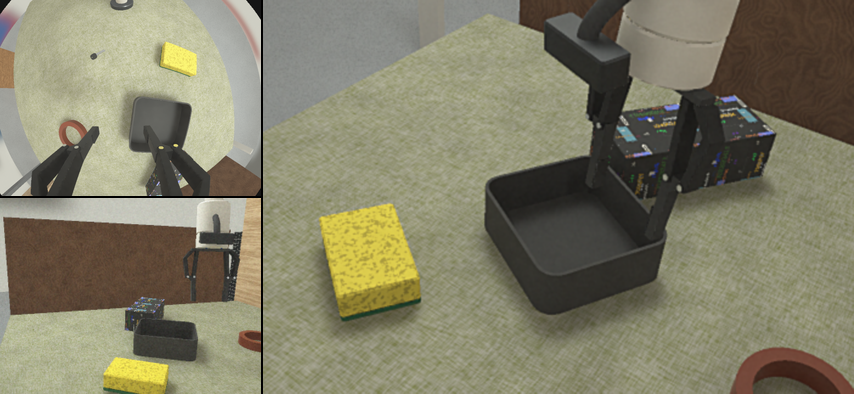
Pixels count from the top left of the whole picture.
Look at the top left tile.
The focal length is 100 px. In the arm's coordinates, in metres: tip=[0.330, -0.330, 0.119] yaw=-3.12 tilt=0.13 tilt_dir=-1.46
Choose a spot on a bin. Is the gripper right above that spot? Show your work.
Bin: at (161, 120)
Going straight down, the gripper lands at: (124, 113)
Gap right in the picture ≈ 0.106 m
Gap up in the picture ≈ -0.024 m
Picture right, in the arm's axes = (cos(yaw), sin(yaw)) = (cos(-3.12), sin(-3.12)) = (-1.000, -0.022)
Picture up, in the arm's axes = (-sin(yaw), cos(yaw)) = (0.022, -1.000)
Move = gap right × picture right + gap up × picture up = 0.106 × (-1.000, -0.022) + (-0.024) × (0.022, -1.000) = (-0.107, 0.022) m
New position = tip + move = (0.330, -0.330) + (-0.107, 0.022) = (0.223, -0.308) m
Length of the move = √((-0.107)² + 0.022²) = 0.109 m
Lined up (within 0.02 m)? 0.109 ≥ 0.02, so no
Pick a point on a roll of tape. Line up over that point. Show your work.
Roll of tape: at (74, 124)
Going straight down, the gripper lands at: (124, 113)
Gap right in the picture ≈ -0.148 m
Gap up in the picture ≈ -0.029 m
Picture right, in the arm's axes = (cos(yaw), sin(yaw)) = (cos(-3.12), sin(-3.12)) = (-1.000, -0.022)
Picture up, in the arm's axes = (-sin(yaw), cos(yaw)) = (0.022, -1.000)
Move = gap right × picture right + gap up × picture up = -0.148 × (-1.000, -0.022) + (-0.029) × (0.022, -1.000) = (0.147, 0.032) m
New position = tip + move = (0.330, -0.330) + (0.147, 0.032) = (0.477, -0.298) m
Length of the move = √(0.147² + 0.032²) = 0.150 m
Already lined up (within 0.02 m)? 0.150 ≥ 0.02, so no
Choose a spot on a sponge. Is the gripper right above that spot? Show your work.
Sponge: at (178, 59)
Going straight down, the gripper lands at: (124, 113)
Gap right in the picture ≈ 0.153 m
Gap up in the picture ≈ 0.150 m
Picture right, in the arm's axes = (cos(yaw), sin(yaw)) = (cos(-3.12), sin(-3.12)) = (-1.000, -0.022)
Picture up, in the arm's axes = (-sin(yaw), cos(yaw)) = (0.022, -1.000)
Move = gap right × picture right + gap up × picture up = 0.153 × (-1.000, -0.022) + 0.150 × (0.022, -1.000) = (-0.150, -0.153) m
New position = tip + move = (0.330, -0.330) + (-0.150, -0.153) = (0.180, -0.483) m
Length of the move = √((-0.150)² + (-0.153)²) = 0.214 m
Lined up (within 0.02 m)? 0.214 ≥ 0.02, so no
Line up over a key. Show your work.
Key: at (96, 55)
Going straight down, the gripper lands at: (124, 113)
Gap right in the picture ≈ -0.082 m
Gap up in the picture ≈ 0.176 m
Picture right, in the arm's axes = (cos(yaw), sin(yaw)) = (cos(-3.12), sin(-3.12)) = (-1.000, -0.022)
Picture up, in the arm's axes = (-sin(yaw), cos(yaw)) = (0.022, -1.000)
Move = gap right × picture right + gap up × picture up = -0.082 × (-1.000, -0.022) + 0.176 × (0.022, -1.000) = (0.086, -0.174) m
New position = tip + move = (0.330, -0.330) + (0.086, -0.174) = (0.416, -0.504) m
Length of the move = √(0.086² + (-0.174)²) = 0.194 m
Already lined up (within 0.02 m)? 0.194 ≥ 0.02, so no
